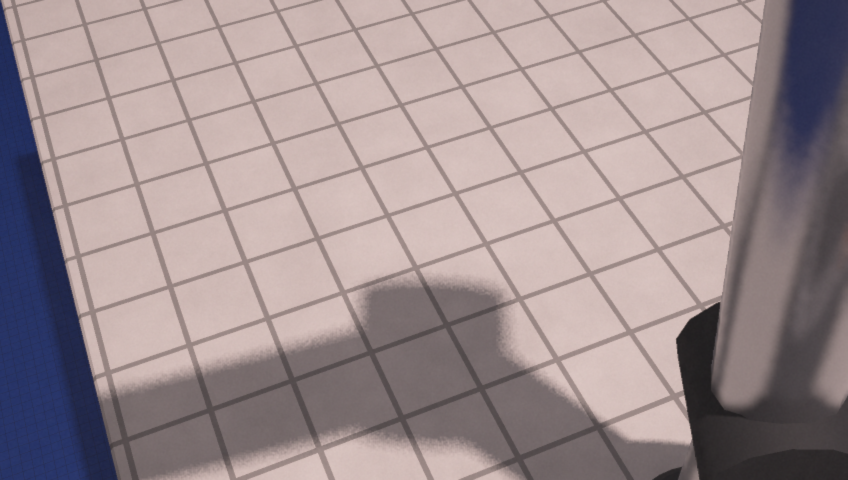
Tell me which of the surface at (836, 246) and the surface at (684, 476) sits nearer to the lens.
the surface at (836, 246)

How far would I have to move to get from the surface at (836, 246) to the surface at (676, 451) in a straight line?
30.7 cm

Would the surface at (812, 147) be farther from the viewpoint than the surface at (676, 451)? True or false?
false

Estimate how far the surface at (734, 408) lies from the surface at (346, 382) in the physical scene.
28.6 cm

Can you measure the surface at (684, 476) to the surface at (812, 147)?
23.0 cm

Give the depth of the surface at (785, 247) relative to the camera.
31.1 cm

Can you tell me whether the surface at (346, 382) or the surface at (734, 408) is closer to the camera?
the surface at (734, 408)

